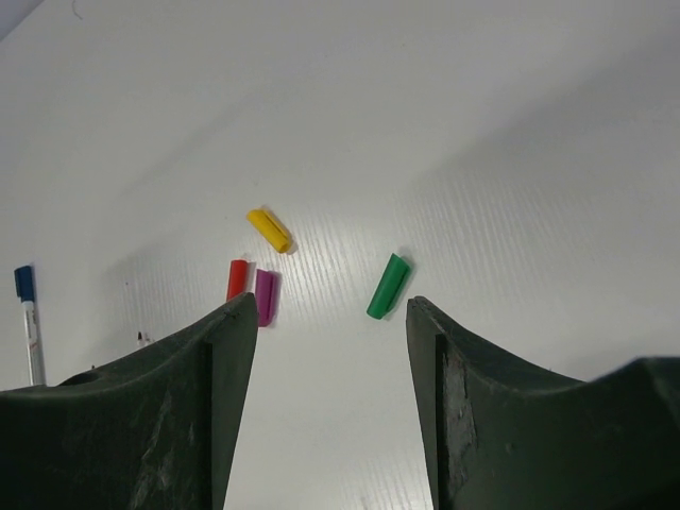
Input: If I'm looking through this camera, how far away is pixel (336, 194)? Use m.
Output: Roughly 0.296 m.
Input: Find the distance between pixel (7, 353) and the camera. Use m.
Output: I'd estimate 0.455 m.
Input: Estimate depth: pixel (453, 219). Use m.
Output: Depth: 0.257 m.
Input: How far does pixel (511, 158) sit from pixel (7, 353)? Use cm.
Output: The distance is about 54.1 cm.
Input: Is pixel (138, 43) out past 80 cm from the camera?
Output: Nope.
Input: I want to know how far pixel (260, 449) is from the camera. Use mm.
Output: 299 mm from the camera.
